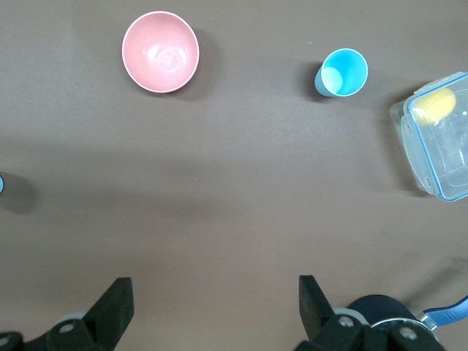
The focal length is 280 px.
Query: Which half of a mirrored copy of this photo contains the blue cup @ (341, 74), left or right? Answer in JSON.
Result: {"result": "left"}
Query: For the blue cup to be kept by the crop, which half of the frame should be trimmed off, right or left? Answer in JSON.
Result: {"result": "left"}
